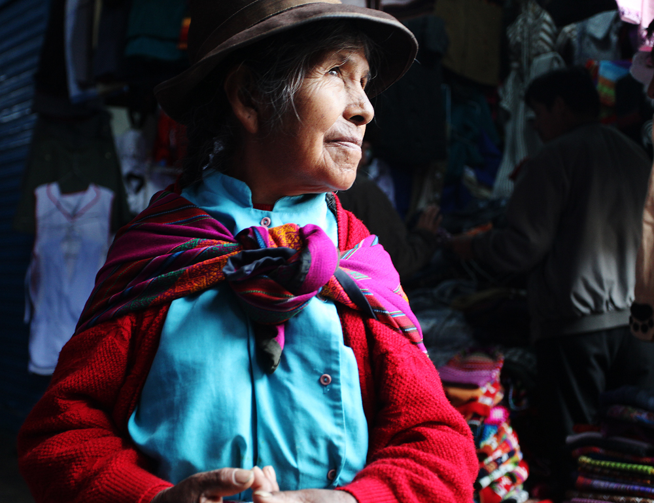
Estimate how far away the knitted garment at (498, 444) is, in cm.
287.9
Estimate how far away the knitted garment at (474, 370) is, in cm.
309.8
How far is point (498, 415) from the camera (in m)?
2.949
